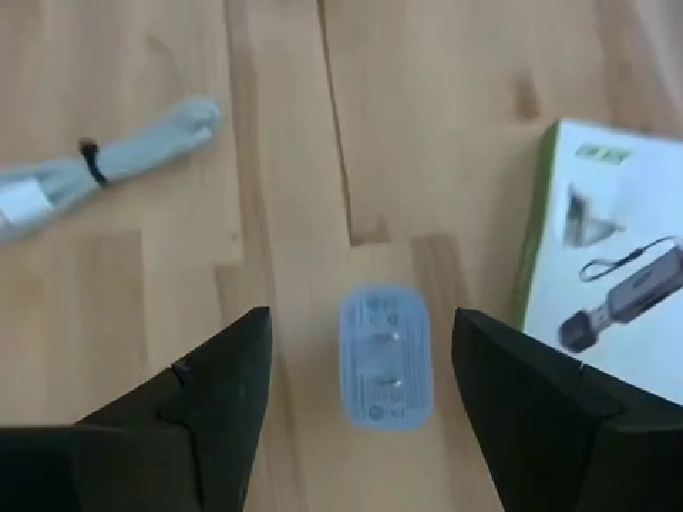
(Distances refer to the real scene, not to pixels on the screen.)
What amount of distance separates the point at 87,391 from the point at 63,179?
8.6 cm

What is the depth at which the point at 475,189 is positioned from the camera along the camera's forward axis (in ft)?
0.635

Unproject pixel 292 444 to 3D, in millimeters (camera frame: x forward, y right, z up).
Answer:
(177, -19, -72)

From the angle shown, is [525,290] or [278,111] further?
[278,111]

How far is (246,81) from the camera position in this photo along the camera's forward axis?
0.672 ft

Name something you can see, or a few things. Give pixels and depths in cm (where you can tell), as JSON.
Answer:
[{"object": "pale grey bundled cable", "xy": [80, 169]}, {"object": "white card", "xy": [656, 285], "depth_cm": 17.0}]

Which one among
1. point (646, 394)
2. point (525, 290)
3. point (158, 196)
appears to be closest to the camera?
point (646, 394)

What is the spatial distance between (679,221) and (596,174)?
0.110ft

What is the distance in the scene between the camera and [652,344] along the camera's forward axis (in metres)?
0.166

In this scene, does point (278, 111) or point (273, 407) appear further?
point (278, 111)

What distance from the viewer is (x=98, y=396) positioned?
182 mm

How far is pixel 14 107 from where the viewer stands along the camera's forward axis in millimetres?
206

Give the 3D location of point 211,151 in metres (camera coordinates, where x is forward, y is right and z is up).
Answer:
(0.199, -0.057, 0.045)

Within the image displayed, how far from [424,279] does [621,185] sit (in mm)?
81

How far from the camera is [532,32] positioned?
0.674 feet

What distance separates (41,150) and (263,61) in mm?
107

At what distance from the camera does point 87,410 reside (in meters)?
0.181

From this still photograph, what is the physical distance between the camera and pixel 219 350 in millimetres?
81
